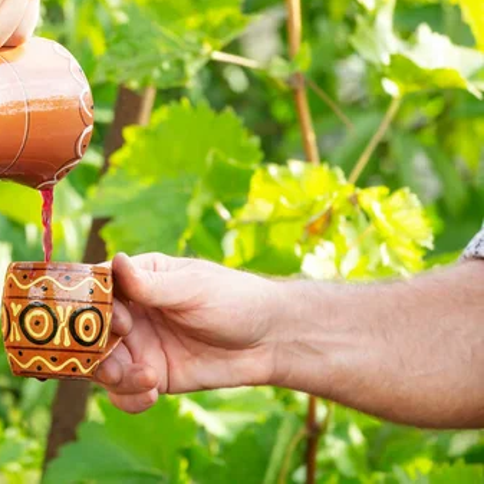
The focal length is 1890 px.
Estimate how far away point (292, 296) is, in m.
1.300
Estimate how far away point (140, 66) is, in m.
1.424
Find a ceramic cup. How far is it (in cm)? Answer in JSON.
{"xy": [58, 319], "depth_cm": 114.5}
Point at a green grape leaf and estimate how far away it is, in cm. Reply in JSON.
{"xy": [326, 226], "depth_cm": 139.7}
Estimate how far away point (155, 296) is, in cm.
119.5
